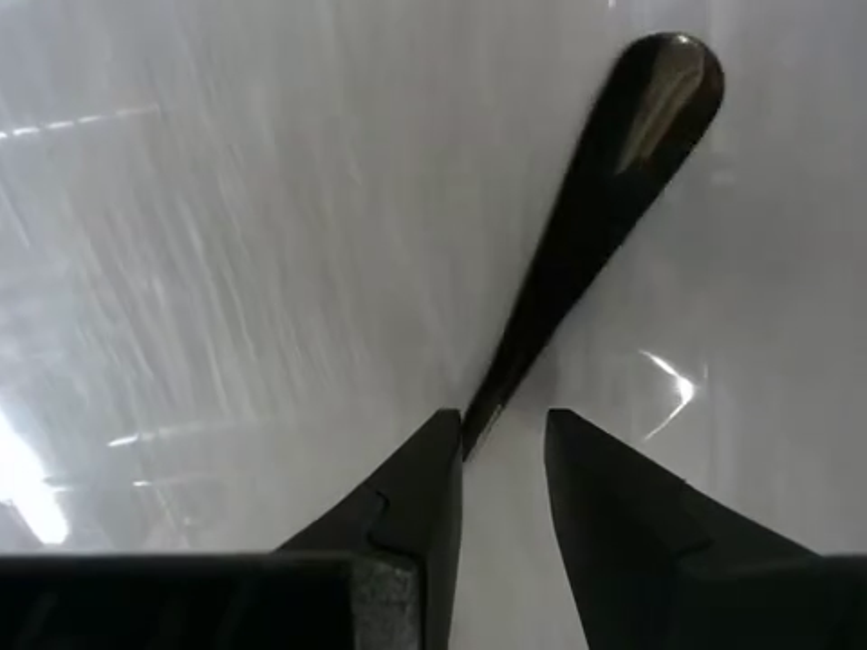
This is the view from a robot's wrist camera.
What is the up/down distance the TCP must travel in the tool frame to align with the black spoon seen at (604, 199)? Answer: Up by 4.3 cm
Left of the end effector or right of it, where's the black spoon seen at (604, 199)? Answer: Right
